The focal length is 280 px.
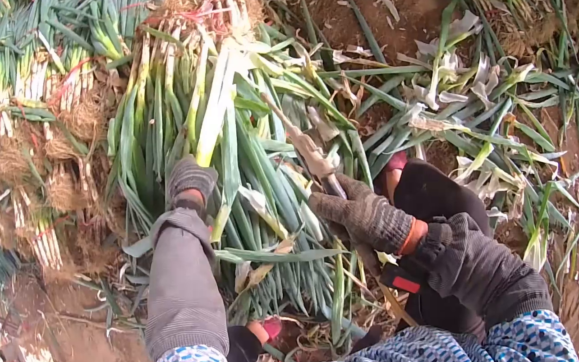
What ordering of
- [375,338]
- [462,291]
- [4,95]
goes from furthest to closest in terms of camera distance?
[4,95]
[375,338]
[462,291]

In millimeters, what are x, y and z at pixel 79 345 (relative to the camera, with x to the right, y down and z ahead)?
(-1130, 912, 997)

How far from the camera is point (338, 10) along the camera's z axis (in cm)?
82.8

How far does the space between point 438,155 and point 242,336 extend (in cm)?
76.4

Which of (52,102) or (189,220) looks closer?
(189,220)

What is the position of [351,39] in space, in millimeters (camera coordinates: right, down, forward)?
(219, -465, 817)

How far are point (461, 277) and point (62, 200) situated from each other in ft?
3.644

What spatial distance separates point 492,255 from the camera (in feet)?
0.872

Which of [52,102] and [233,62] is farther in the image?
[52,102]

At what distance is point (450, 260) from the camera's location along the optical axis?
275 mm

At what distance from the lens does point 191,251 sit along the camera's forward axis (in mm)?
355

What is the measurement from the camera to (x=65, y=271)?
2.843 feet

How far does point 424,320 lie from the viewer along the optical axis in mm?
393

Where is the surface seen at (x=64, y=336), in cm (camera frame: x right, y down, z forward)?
(-128.2, 90.5, 102.2)

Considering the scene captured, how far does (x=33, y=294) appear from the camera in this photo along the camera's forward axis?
1.106 metres

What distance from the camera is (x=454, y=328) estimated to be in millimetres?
374

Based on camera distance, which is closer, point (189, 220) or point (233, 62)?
point (189, 220)

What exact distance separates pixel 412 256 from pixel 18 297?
236.4 centimetres

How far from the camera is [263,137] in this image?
2.046 feet

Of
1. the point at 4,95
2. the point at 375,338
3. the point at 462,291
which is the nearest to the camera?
the point at 462,291

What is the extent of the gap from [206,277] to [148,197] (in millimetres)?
421

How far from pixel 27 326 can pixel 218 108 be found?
2.091 m

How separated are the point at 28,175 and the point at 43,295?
0.969 m
